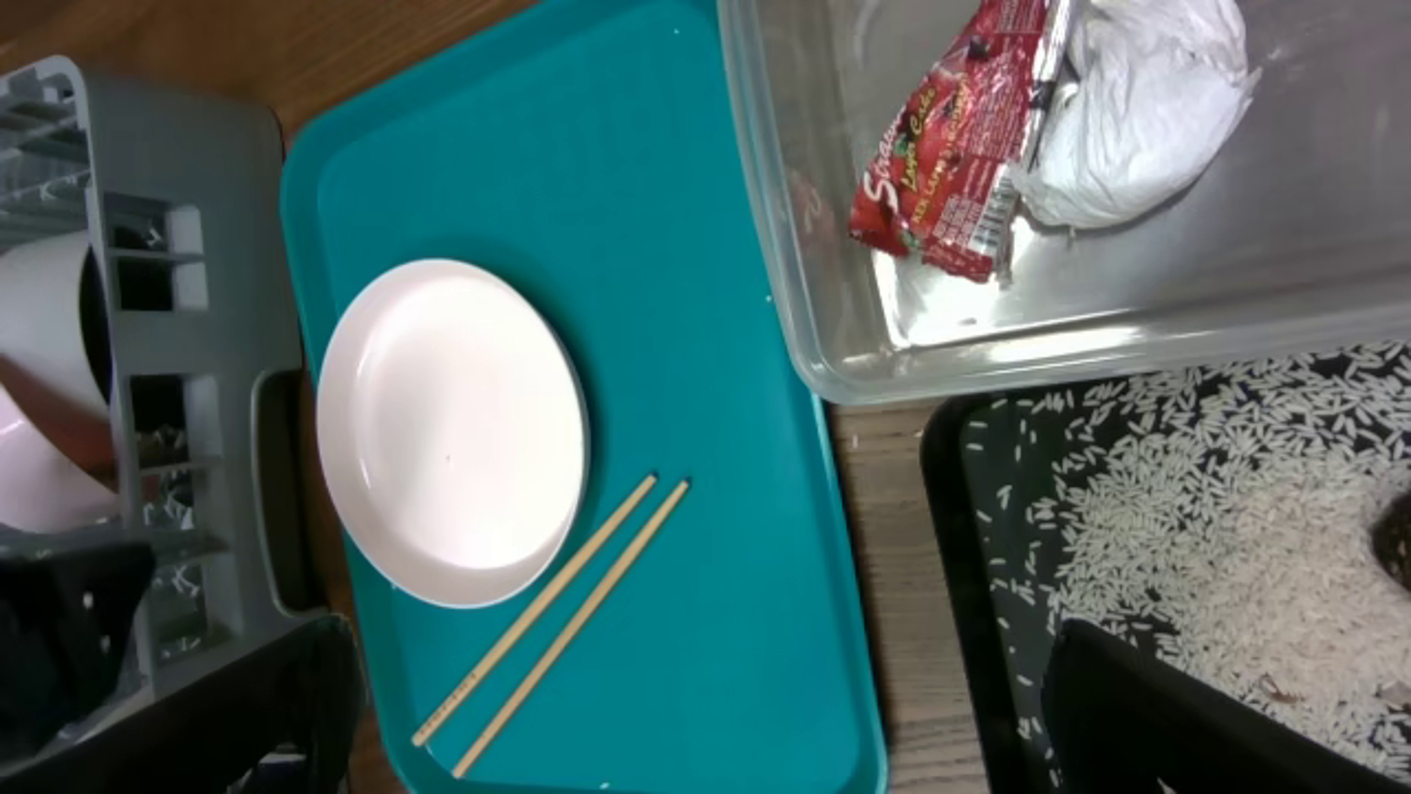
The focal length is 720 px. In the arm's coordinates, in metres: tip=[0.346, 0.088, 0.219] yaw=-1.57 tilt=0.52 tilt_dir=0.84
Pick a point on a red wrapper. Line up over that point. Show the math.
Red wrapper: at (933, 206)
Where the gripper would land: (910, 433)
Offset right in the image: about 0.009 m
Offset up in the image: about 0.090 m
Image right, in the arm's axes = (cos(yaw), sin(yaw)) = (cos(-1.57), sin(-1.57)) = (0.001, -1.000)
Image up, in the arm's axes = (-sin(yaw), cos(yaw)) = (1.000, 0.001)
Move = offset right * image right + offset up * image up = 0.009 * (0.001, -1.000) + 0.090 * (1.000, 0.001) = (0.090, -0.009) m
Target = tip + move = (0.346, 0.088) + (0.090, -0.009) = (0.436, 0.079) m
Length of the move = sqrt(0.090^2 + (-0.009)^2) = 0.090 m
Lined up before the move (within 0.02 m)? 0.090 >= 0.02, so no
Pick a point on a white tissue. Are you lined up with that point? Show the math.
White tissue: at (1149, 120)
Where the gripper would land: (910, 433)
Offset right in the image: about 0.075 m
Offset up in the image: about 0.110 m
Image right, in the arm's axes = (cos(yaw), sin(yaw)) = (cos(-1.57), sin(-1.57)) = (0.001, -1.000)
Image up, in the arm's axes = (-sin(yaw), cos(yaw)) = (1.000, 0.001)
Move = offset right * image right + offset up * image up = 0.075 * (0.001, -1.000) + 0.110 * (1.000, 0.001) = (0.110, -0.075) m
Target = tip + move = (0.346, 0.088) + (0.110, -0.075) = (0.456, 0.013) m
Length of the move = sqrt(0.110^2 + (-0.075)^2) = 0.133 m
Lined up (within 0.02 m)? 0.133 >= 0.02, so no
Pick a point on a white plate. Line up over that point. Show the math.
White plate: at (453, 426)
Where the gripper would land: (910, 433)
Offset right in the image: about -0.249 m
Offset up in the image: about -0.014 m
Image right, in the arm's axes = (cos(yaw), sin(yaw)) = (cos(-1.57), sin(-1.57)) = (0.001, -1.000)
Image up, in the arm's axes = (-sin(yaw), cos(yaw)) = (1.000, 0.001)
Move = offset right * image right + offset up * image up = -0.249 * (0.001, -1.000) + (-0.014) * (1.000, 0.001) = (-0.014, 0.249) m
Target = tip + move = (0.346, 0.088) + (-0.014, 0.249) = (0.332, 0.337) m
Length of the move = sqrt((-0.014)^2 + 0.249^2) = 0.249 m
Lined up before the move (within 0.02 m)? 0.249 >= 0.02, so no
